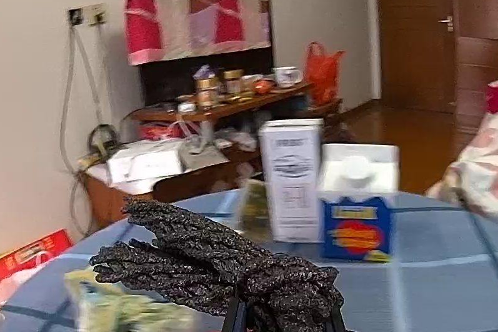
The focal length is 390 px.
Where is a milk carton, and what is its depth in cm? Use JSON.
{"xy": [360, 176], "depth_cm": 34.8}
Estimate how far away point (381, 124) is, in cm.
333.9
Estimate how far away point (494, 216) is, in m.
0.639
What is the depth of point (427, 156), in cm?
257.9
